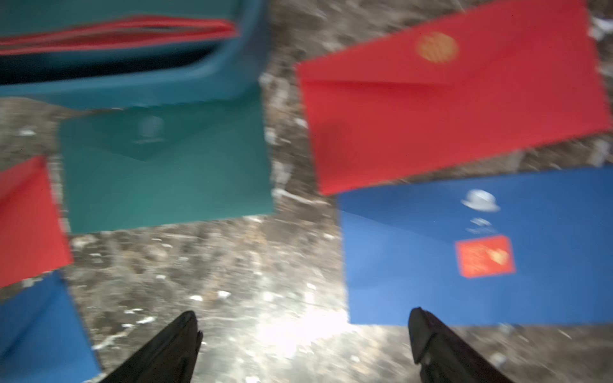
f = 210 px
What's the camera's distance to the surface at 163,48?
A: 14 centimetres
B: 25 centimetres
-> A: 14 centimetres
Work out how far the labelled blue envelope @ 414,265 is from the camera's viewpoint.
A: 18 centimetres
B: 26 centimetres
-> A: 18 centimetres
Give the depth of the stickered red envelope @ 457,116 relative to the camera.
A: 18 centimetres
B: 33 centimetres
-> A: 18 centimetres
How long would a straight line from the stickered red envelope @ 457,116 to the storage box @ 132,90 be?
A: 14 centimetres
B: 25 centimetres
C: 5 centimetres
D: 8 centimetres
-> B: 25 centimetres
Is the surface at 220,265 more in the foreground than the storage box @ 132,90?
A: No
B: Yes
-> A: No
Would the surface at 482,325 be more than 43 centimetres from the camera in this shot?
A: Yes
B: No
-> B: No
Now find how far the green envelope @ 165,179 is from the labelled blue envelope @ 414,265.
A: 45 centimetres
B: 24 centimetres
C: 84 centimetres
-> B: 24 centimetres
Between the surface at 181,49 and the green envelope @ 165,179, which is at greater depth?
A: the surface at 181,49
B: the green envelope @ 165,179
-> B: the green envelope @ 165,179
